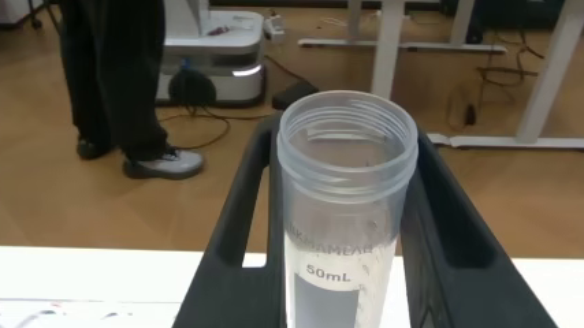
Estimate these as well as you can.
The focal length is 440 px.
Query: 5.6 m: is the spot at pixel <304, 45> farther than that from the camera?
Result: No
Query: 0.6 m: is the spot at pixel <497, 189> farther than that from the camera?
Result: Yes
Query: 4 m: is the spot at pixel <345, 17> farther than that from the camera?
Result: No
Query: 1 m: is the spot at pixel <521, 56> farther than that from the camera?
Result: Yes
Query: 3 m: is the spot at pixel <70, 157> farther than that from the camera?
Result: No
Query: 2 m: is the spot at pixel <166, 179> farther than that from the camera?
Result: No
